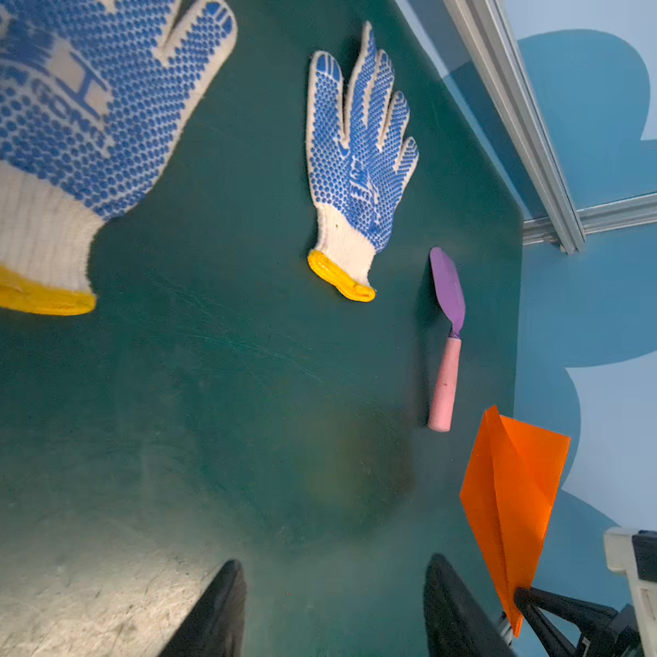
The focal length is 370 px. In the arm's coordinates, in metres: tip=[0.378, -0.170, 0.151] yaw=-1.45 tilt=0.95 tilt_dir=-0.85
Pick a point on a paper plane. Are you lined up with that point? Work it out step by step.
Paper plane: at (516, 489)
Where the gripper would land if lowered straight down: (120, 461)
Gap right in the image ≈ 0.296 m
Gap up in the image ≈ -0.065 m
Image right, in the arm's axes = (cos(yaw), sin(yaw)) = (cos(-1.45), sin(-1.45)) = (0.121, -0.993)
Image up, in the arm's axes = (-sin(yaw), cos(yaw)) = (0.993, 0.121)
Move = gap right × image right + gap up × image up = 0.296 × (0.121, -0.993) + (-0.065) × (0.993, 0.121) = (-0.029, -0.302) m
New position = tip + move = (0.378, -0.170) + (-0.029, -0.302) = (0.349, -0.472) m
Distance to move = √((-0.029)² + (-0.302)²) = 0.303 m
Lined up (within 0.02 m)? 0.303 ≥ 0.02, so no
